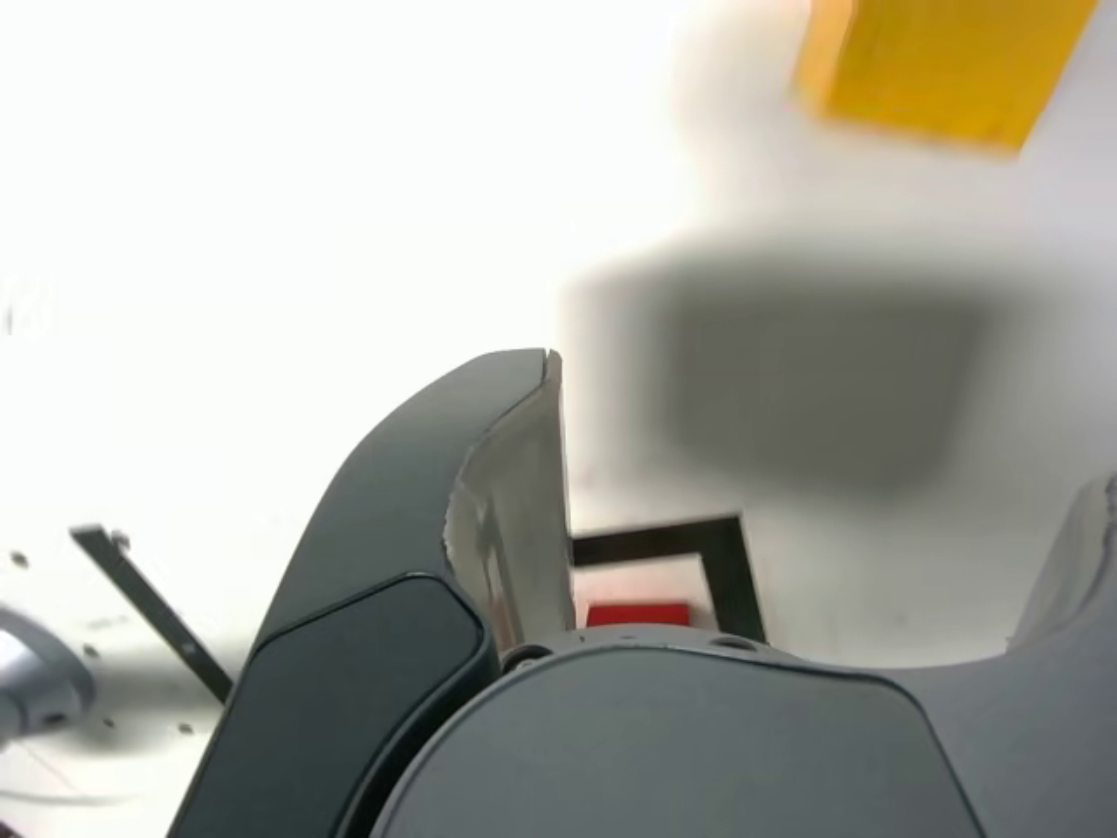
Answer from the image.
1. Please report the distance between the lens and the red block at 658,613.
27.1 cm
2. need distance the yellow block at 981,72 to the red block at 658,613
20.7 cm
